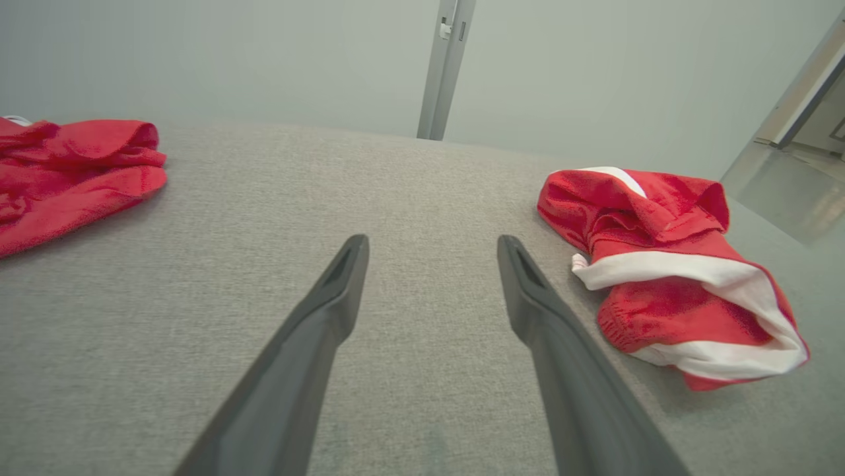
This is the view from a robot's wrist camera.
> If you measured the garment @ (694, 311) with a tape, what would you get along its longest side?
6.7 inches.
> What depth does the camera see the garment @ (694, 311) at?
7.7 inches.
